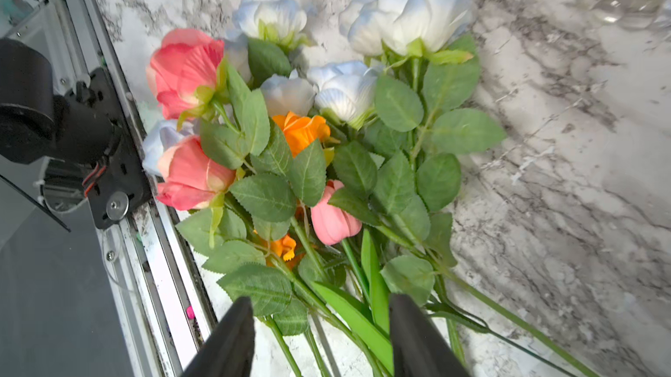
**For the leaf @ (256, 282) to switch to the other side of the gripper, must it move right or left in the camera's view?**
Right.

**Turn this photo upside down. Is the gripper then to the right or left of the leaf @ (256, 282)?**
Left.

